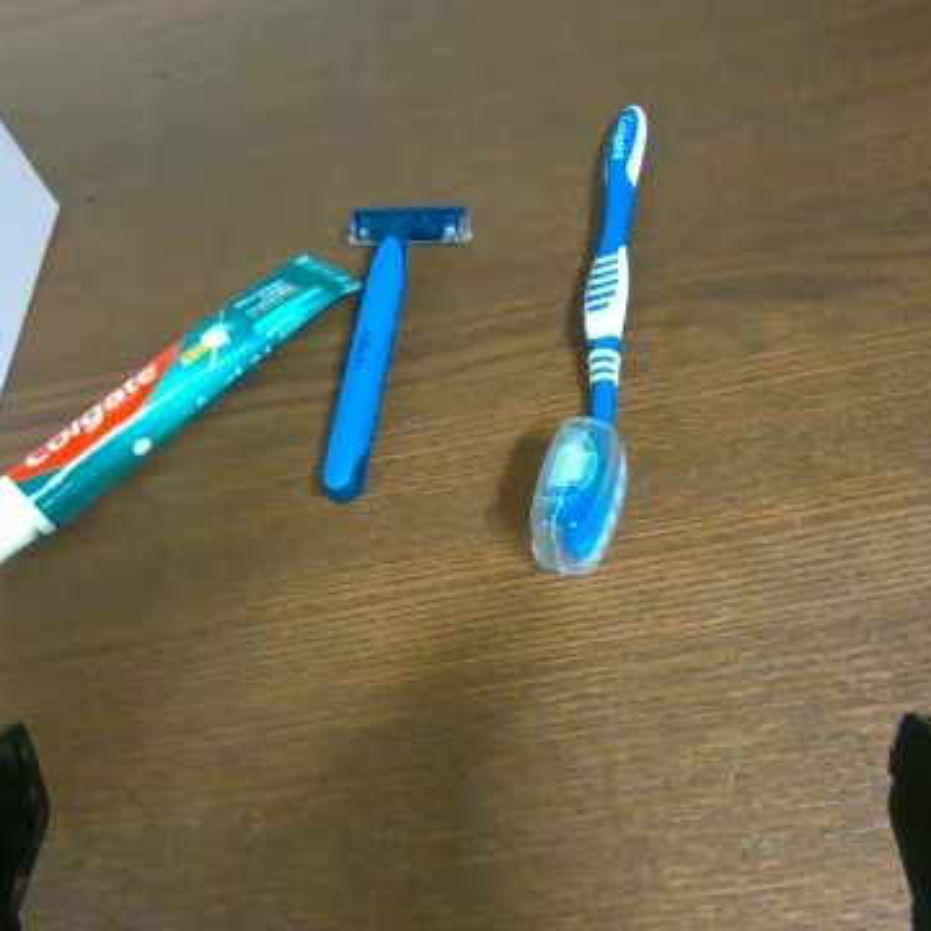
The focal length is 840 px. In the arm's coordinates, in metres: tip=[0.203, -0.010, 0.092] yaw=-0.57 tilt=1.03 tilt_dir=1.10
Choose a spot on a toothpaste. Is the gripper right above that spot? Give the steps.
Toothpaste: pixel (71, 469)
Going straight down, the gripper lands at: (527, 891)
Error right in the image: about -0.125 m
Error up in the image: about 0.110 m
Image right, in the arm's axes = (cos(yaw), sin(yaw)) = (cos(-0.57), sin(-0.57)) = (0.842, -0.540)
Image up, in the arm's axes = (-sin(yaw), cos(yaw)) = (0.540, 0.842)
Move = error right * image right + error up * image up = -0.125 * (0.842, -0.540) + 0.110 * (0.540, 0.842) = (-0.046, 0.160) m
New position = tip + move = (0.203, -0.010) + (-0.046, 0.160) = (0.157, 0.150) m
Length of the move = sqrt((-0.046)^2 + 0.160^2) = 0.166 m
Lined up (within 0.02 m)? 0.166 >= 0.02, so no
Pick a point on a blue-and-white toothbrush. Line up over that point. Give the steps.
Blue-and-white toothbrush: pixel (575, 500)
Going straight down, the gripper lands at: (527, 891)
Error right in the image: about 0.018 m
Error up in the image: about 0.084 m
Image right, in the arm's axes = (cos(yaw), sin(yaw)) = (cos(-0.57), sin(-0.57)) = (0.842, -0.540)
Image up, in the arm's axes = (-sin(yaw), cos(yaw)) = (0.540, 0.842)
Move = error right * image right + error up * image up = 0.018 * (0.842, -0.540) + 0.084 * (0.540, 0.842) = (0.061, 0.061) m
New position = tip + move = (0.203, -0.010) + (0.061, 0.061) = (0.264, 0.051) m
Length of the move = sqrt(0.061^2 + 0.061^2) = 0.086 m
Lined up already (within 0.02 m)? 0.086 >= 0.02, so no
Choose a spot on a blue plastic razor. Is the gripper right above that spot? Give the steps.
Blue plastic razor: pixel (391, 228)
Going straight down, the gripper lands at: (527, 891)
Error right in the image: about -0.036 m
Error up in the image: about 0.208 m
Image right, in the arm's axes = (cos(yaw), sin(yaw)) = (cos(-0.57), sin(-0.57)) = (0.842, -0.540)
Image up, in the arm's axes = (-sin(yaw), cos(yaw)) = (0.540, 0.842)
Move = error right * image right + error up * image up = -0.036 * (0.842, -0.540) + 0.208 * (0.540, 0.842) = (0.082, 0.195) m
New position = tip + move = (0.203, -0.010) + (0.082, 0.195) = (0.285, 0.185) m
Length of the move = sqrt(0.082^2 + 0.195^2) = 0.212 m
Lined up (within 0.02 m)? 0.212 >= 0.02, so no
